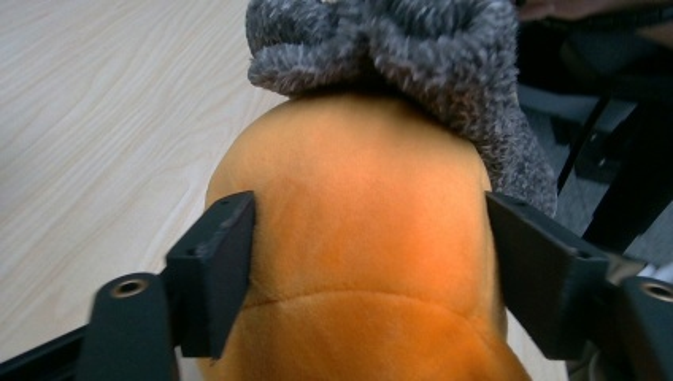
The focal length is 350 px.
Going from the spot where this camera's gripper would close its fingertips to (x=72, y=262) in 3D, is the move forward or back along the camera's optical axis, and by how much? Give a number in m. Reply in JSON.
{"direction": "forward", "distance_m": 0.074}

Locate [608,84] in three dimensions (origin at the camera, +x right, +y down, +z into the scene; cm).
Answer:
(22.7, -8.8, 28.5)

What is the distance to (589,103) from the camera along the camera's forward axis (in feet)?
4.238

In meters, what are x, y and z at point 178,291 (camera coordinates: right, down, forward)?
(-0.030, 0.019, 0.065)

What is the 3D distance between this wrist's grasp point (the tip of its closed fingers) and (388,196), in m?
0.033

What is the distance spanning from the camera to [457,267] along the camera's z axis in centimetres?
7.6

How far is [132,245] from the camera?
19.6 cm

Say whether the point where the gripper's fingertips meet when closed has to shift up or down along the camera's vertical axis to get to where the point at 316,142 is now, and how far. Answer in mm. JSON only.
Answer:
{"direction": "up", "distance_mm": 20}

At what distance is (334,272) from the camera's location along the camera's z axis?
7.7cm

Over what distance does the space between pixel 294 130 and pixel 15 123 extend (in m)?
0.277

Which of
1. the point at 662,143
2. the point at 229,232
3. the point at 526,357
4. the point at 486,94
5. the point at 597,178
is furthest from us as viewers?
the point at 597,178

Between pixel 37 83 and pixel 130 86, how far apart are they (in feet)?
0.247

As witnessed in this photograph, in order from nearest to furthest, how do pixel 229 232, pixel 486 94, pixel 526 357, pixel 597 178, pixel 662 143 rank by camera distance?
pixel 229 232, pixel 486 94, pixel 526 357, pixel 662 143, pixel 597 178

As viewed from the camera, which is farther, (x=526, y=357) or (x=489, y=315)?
(x=526, y=357)

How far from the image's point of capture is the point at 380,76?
0.316ft

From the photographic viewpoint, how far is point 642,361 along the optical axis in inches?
1.99

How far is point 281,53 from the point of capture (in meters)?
0.117

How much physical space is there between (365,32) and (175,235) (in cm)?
16.0

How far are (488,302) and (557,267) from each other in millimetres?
17

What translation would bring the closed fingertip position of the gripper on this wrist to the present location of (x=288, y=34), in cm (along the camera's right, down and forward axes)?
(-2.6, -6.2, 0.6)

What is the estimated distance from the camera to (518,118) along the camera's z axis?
0.123 metres

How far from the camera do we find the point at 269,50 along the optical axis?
0.121 metres

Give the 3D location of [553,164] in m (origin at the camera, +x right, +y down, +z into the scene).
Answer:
(0.778, -0.095, 1.229)

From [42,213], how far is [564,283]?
261 millimetres

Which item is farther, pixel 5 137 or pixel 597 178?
pixel 597 178

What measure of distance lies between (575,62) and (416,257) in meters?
0.333

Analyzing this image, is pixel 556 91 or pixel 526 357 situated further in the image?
pixel 556 91
